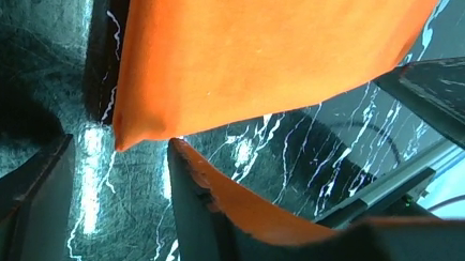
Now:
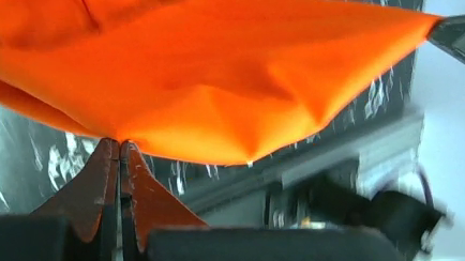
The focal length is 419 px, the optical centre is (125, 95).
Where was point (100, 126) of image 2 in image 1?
moved
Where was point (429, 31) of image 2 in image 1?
moved
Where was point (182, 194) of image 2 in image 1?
on the gripper
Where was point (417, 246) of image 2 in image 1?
on the gripper
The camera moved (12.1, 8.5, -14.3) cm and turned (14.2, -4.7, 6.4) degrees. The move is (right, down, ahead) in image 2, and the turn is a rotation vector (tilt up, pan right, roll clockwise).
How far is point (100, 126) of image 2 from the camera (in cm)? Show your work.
In image 1: it moved, so can't triangulate
Depth ≈ 17.0 cm
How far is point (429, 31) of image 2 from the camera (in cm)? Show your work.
In image 1: it moved, so can't triangulate
Depth ≈ 22.2 cm
